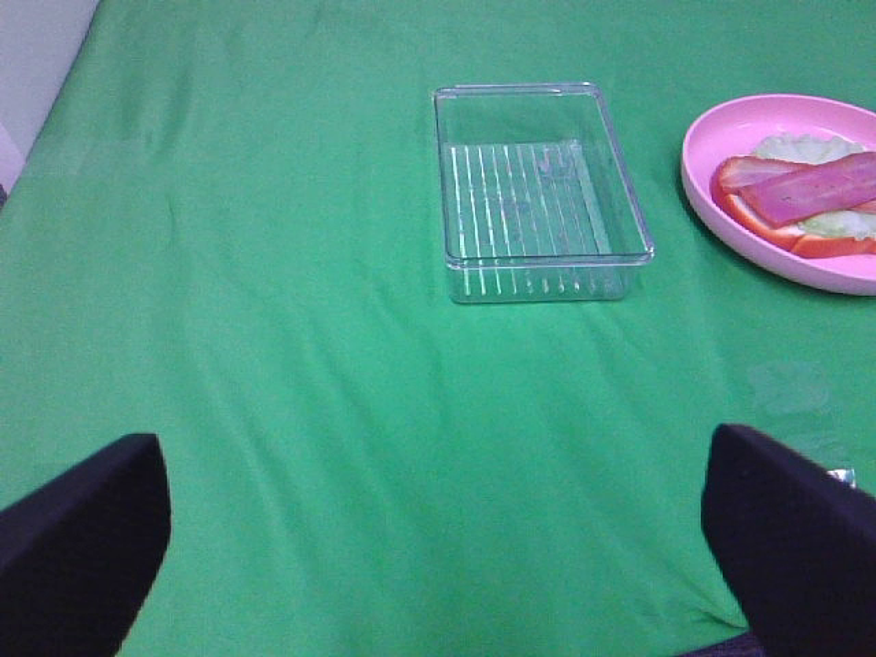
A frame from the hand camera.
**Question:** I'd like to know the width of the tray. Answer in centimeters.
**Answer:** 14.1 cm.

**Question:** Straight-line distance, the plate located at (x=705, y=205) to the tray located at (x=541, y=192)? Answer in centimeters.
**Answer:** 12.1 cm.

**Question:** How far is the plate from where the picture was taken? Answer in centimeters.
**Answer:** 48.9 cm.

